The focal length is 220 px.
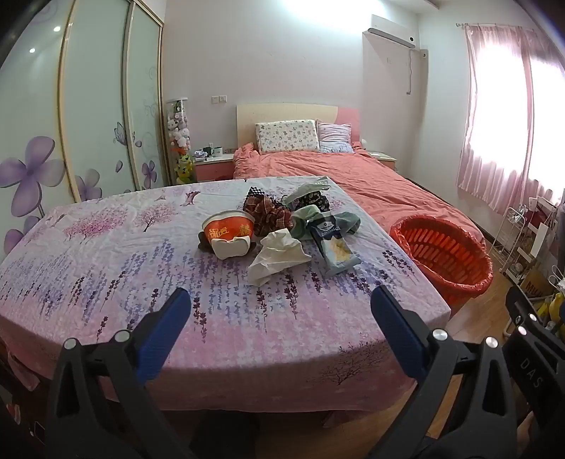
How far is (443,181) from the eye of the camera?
228.8 cm

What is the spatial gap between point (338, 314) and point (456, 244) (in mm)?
449

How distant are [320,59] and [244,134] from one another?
4.295 feet

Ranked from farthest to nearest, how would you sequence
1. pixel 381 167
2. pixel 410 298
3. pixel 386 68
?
pixel 386 68 > pixel 381 167 > pixel 410 298

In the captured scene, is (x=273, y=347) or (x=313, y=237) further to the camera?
(x=313, y=237)

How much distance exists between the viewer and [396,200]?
1.21 meters

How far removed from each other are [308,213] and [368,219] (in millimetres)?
160

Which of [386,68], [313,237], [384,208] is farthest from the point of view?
[386,68]

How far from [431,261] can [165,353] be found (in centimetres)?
65.3

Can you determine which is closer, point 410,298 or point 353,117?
point 410,298

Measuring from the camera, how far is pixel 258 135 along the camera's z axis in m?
2.07

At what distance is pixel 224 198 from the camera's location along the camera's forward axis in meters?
0.54

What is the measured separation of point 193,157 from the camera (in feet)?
7.07

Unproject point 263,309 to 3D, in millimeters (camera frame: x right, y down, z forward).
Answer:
(-23, 98, 256)

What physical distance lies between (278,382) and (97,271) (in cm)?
35.1

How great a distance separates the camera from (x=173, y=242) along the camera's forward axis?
36.8 centimetres

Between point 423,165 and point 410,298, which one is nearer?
point 410,298

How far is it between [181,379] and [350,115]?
2798 millimetres

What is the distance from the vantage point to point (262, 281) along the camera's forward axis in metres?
0.29

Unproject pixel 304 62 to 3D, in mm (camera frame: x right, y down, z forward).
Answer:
(254, -1906, 1946)

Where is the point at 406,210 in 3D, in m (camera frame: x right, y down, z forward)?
(0.690, -0.105, 1.067)

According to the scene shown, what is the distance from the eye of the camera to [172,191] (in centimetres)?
59.6

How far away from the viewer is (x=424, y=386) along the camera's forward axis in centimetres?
4.1
